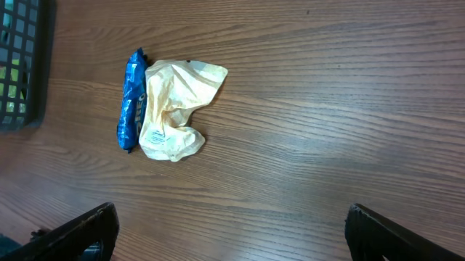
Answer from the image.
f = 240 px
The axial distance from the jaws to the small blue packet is 0.333 m.
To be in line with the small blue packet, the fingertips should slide 0.172 m to the left.
